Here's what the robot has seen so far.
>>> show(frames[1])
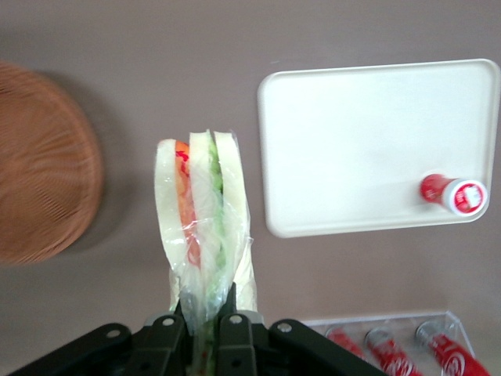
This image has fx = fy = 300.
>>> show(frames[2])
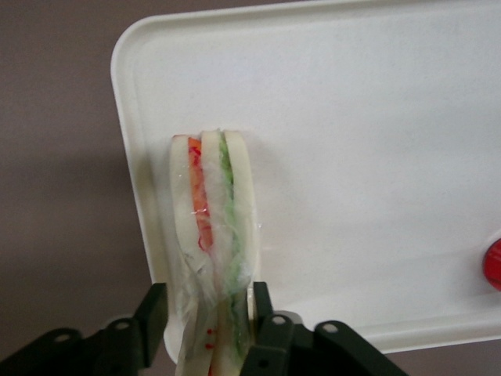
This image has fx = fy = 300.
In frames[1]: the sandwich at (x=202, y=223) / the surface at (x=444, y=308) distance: 59.6 centimetres
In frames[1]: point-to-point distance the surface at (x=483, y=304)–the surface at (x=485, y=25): 47.7 centimetres
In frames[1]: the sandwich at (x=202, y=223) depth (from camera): 14.7 centimetres
